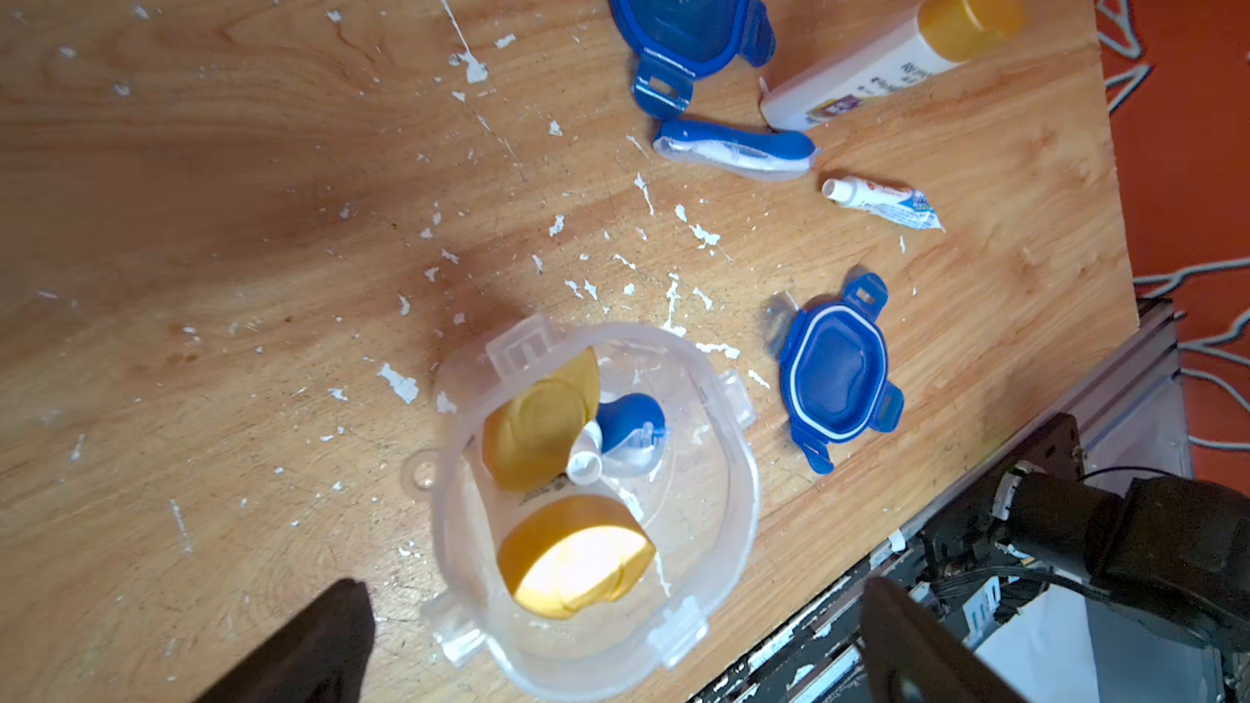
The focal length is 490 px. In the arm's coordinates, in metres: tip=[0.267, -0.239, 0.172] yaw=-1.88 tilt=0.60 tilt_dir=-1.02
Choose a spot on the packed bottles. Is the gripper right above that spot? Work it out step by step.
Packed bottles: pixel (573, 568)
Spot straight below the gripper: (563, 535)
Gap right in the image: about 0.003 m
Gap up in the image: about -0.009 m
Image right, in the arm's axes = (cos(yaw), sin(yaw)) = (cos(-1.88), sin(-1.88)) = (-0.304, -0.953)
Image up, in the arm's axes = (-sin(yaw), cos(yaw)) = (0.953, -0.304)
Move = gap right * image right + gap up * image up = 0.003 * (-0.304, -0.953) + (-0.009) * (0.953, -0.304) = (-0.009, 0.000) m
Goal = tip + move = (0.267, -0.239) + (-0.009, 0.000) = (0.258, -0.239) m
Length of the move = sqrt((-0.009)^2 + 0.000^2) = 0.009 m
Lined up (within 0.02 m)? 0.009 < 0.02, so yes
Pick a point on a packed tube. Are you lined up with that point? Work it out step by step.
Packed tube: pixel (585, 465)
Spot straight below the gripper: (563, 535)
Gap right in the image: about 0.009 m
Gap up in the image: about 0.013 m
Image right, in the arm's axes = (cos(yaw), sin(yaw)) = (cos(-1.88), sin(-1.88)) = (-0.304, -0.953)
Image up, in the arm's axes = (-sin(yaw), cos(yaw)) = (0.953, -0.304)
Move = gap right * image right + gap up * image up = 0.009 * (-0.304, -0.953) + 0.013 * (0.953, -0.304) = (0.010, -0.013) m
Goal = tip + move = (0.267, -0.239) + (0.010, -0.013) = (0.277, -0.252) m
Length of the move = sqrt(0.010^2 + (-0.013)^2) = 0.016 m
Lined up (within 0.02 m)? 0.016 < 0.02, so yes
